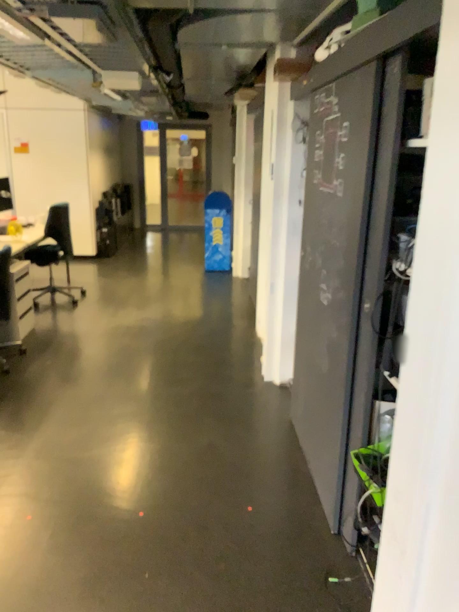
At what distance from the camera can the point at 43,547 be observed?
213cm

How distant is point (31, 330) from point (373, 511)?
3408mm

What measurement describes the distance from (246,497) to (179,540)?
408mm

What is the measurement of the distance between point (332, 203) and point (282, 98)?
1.22 metres

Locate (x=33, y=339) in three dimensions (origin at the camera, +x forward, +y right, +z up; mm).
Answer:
(4301, -1629, -336)

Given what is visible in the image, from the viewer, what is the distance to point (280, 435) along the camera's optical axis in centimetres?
300

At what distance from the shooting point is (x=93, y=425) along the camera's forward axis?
10.0 ft

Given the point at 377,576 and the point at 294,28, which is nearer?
the point at 377,576

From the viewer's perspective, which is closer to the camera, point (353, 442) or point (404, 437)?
point (404, 437)

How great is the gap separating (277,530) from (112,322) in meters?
2.89

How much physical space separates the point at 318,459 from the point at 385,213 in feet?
4.40

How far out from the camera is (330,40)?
2.28 meters

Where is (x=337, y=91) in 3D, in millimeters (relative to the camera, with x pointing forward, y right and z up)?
(2115, 446, 856)

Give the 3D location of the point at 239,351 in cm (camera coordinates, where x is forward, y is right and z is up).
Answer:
(425, 9, -43)

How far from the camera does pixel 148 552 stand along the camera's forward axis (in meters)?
2.11

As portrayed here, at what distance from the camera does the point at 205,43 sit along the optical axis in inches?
110

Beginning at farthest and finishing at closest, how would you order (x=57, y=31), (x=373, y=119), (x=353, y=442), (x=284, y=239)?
(x=284, y=239)
(x=57, y=31)
(x=353, y=442)
(x=373, y=119)

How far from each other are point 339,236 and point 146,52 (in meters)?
1.73

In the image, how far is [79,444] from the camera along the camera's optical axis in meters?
2.86

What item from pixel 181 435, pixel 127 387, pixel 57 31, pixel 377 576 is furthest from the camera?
pixel 127 387

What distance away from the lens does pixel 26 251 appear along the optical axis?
15.0 feet

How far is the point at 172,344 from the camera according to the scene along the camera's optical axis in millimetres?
4320
